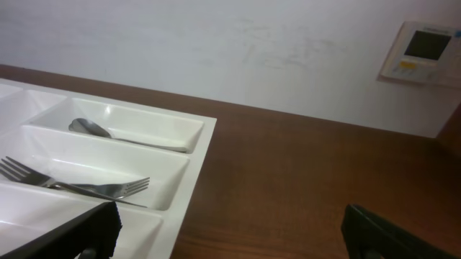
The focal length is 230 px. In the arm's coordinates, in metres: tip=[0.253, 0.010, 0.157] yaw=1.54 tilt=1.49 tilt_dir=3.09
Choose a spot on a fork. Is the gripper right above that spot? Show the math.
Fork: pixel (24, 175)
Spot straight below the gripper: below the image
Error right in the image ≈ -0.237 m
Error up in the image ≈ 0.161 m
Image right, in the arm's axes = (cos(yaw), sin(yaw)) = (cos(1.54), sin(1.54)) = (0.031, 1.000)
Image up, in the arm's axes = (-sin(yaw), cos(yaw)) = (-1.000, 0.031)
Move = error right × image right + error up × image up = -0.237 × (0.031, 1.000) + 0.161 × (-1.000, 0.031) = (-0.168, -0.232) m
New position = tip + move = (0.253, 0.010) + (-0.168, -0.232) = (0.085, -0.222) m
Distance to move = √((-0.168)² + (-0.232)²) = 0.286 m
Lined up (within 0.02 m)? 0.286 ≥ 0.02, so no
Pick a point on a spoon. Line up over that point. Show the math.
Spoon: pixel (82, 125)
Spot straight below the gripper: below the image
Error right in the image ≈ -0.229 m
Error up in the image ≈ 0.281 m
Image right, in the arm's axes = (cos(yaw), sin(yaw)) = (cos(1.54), sin(1.54)) = (0.031, 1.000)
Image up, in the arm's axes = (-sin(yaw), cos(yaw)) = (-1.000, 0.031)
Move = error right × image right + error up × image up = -0.229 × (0.031, 1.000) + 0.281 × (-1.000, 0.031) = (-0.288, -0.220) m
New position = tip + move = (0.253, 0.010) + (-0.288, -0.220) = (-0.035, -0.210) m
Distance to move = √((-0.288)² + (-0.220)²) = 0.362 m
Already lined up (within 0.02 m)? 0.362 ≥ 0.02, so no
